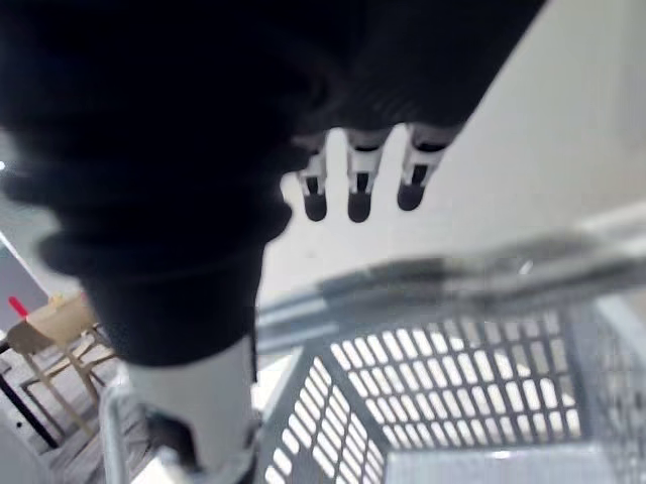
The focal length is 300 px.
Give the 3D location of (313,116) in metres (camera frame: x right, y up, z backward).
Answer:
(0.000, 0.036, -0.079)

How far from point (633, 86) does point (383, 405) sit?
17.29 inches

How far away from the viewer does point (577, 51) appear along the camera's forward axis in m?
0.326

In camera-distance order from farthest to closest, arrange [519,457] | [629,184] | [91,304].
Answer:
1. [629,184]
2. [519,457]
3. [91,304]

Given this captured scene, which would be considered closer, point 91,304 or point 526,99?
point 91,304

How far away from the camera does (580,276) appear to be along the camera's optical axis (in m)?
0.130

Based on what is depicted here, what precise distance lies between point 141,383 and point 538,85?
0.472 meters

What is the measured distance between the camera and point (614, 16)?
300 mm

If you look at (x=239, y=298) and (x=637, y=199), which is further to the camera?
(x=637, y=199)

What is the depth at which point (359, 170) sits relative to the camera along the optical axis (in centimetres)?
15.6

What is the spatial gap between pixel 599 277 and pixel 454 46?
122 mm

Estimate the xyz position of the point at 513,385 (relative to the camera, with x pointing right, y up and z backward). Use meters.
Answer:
(0.183, -0.122, -0.281)

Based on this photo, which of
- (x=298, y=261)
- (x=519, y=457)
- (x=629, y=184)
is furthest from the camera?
(x=298, y=261)

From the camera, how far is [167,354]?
2.65 inches

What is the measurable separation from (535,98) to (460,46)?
0.400m

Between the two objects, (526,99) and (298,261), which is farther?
(298,261)

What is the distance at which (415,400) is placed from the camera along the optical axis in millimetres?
316

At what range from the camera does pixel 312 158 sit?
0.465ft

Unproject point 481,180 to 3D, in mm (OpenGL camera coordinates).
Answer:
(232, 101, -423)

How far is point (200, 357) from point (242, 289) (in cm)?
1.8

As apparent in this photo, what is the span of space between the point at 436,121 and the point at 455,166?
38.5 centimetres

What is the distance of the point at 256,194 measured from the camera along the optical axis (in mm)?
64

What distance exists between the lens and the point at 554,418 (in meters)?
0.277
